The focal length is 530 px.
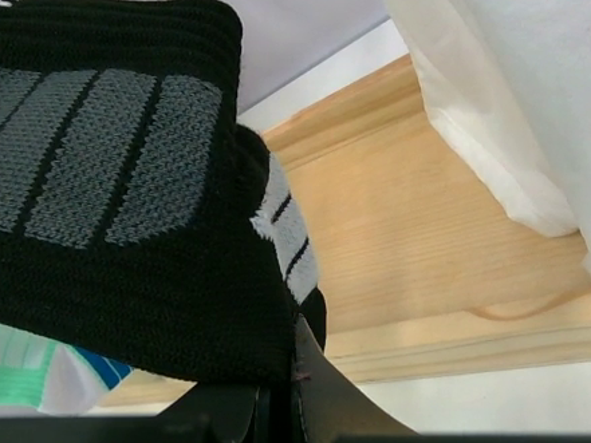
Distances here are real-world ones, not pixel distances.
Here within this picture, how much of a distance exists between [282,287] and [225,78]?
46mm

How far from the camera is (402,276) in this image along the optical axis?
14.52 inches

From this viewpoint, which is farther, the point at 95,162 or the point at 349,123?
the point at 349,123

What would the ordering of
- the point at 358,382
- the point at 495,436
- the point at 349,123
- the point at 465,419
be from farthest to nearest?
the point at 349,123 → the point at 358,382 → the point at 465,419 → the point at 495,436

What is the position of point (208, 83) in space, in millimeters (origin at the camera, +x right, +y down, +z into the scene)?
(-18, -28, 110)

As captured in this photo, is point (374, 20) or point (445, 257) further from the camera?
point (374, 20)

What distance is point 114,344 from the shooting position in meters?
0.092

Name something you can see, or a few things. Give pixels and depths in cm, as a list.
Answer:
- black sock (95, 205): 9.7 cm

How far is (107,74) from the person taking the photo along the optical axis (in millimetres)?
110

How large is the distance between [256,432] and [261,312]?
3.6 cm

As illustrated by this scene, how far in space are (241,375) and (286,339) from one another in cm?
1.6

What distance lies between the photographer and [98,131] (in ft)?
0.337

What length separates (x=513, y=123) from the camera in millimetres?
307

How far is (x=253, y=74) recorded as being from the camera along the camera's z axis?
0.639 meters

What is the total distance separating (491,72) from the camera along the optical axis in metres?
0.291

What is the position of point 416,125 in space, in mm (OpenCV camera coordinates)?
(97, -77, 434)

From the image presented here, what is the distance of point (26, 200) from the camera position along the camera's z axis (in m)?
0.097

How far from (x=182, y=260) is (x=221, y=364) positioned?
0.067 ft
